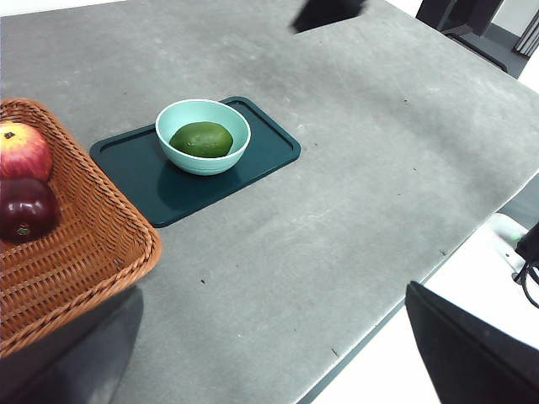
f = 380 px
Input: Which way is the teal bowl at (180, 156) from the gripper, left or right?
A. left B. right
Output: A. left
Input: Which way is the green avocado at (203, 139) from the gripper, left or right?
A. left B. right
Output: A. left
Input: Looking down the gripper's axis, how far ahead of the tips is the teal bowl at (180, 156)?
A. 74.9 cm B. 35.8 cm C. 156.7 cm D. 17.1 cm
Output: B. 35.8 cm
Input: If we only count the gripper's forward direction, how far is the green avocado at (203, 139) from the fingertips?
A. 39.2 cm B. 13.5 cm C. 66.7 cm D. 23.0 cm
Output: A. 39.2 cm
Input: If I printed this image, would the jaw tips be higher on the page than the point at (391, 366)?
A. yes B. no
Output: A. yes
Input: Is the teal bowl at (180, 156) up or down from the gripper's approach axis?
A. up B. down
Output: B. down
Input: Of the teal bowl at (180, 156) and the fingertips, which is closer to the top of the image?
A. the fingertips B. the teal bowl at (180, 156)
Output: B. the teal bowl at (180, 156)
